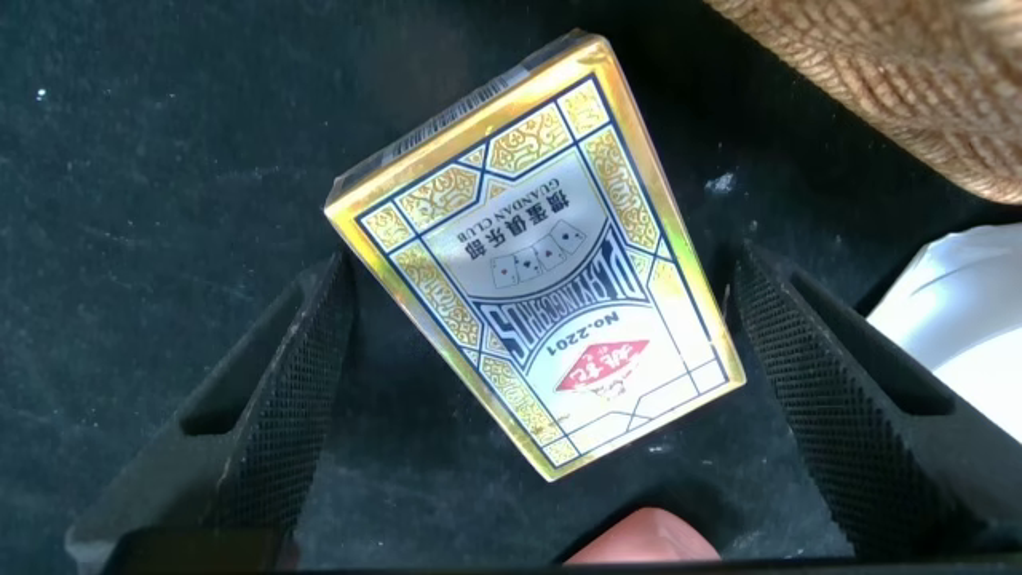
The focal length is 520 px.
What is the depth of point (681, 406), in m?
0.13
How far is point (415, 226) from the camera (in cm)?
10.1
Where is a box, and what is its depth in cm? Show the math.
Pixel: (505, 216)
Edge pixels: (424, 333), (672, 200)
Size in pixels = sqrt((672 - 424)^2 + (333 - 200)^2) = 281 px
True size ≈ 5.9 cm
Distance from the camera = focal length * true size / size in pixels = 520 * 5.9 / 281 = 10.9 cm
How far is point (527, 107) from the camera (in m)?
0.09
